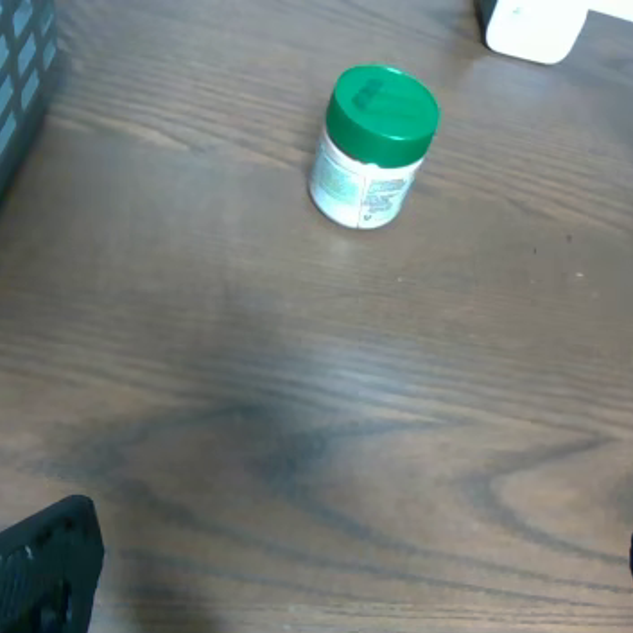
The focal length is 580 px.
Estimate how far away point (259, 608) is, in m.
0.266
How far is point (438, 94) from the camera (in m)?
0.500
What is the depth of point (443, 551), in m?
0.303
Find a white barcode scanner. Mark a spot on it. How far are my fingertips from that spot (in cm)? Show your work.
Where the fingertips would meet: pixel (356, 529), depth ≈ 9.5 cm
White barcode scanner: pixel (531, 27), depth ≈ 53.3 cm
Ahead = object depth − fingertip depth = 53.3 − 9.5 = 43.8 cm
Right of the fingertips ≈ 15.7 cm
Down from the fingertips ≈ -30.6 cm
Straight-line distance = √(ahead² + right² + down²) = √(43.8² + 15.7² + (-30.6)²) = 55.7 cm
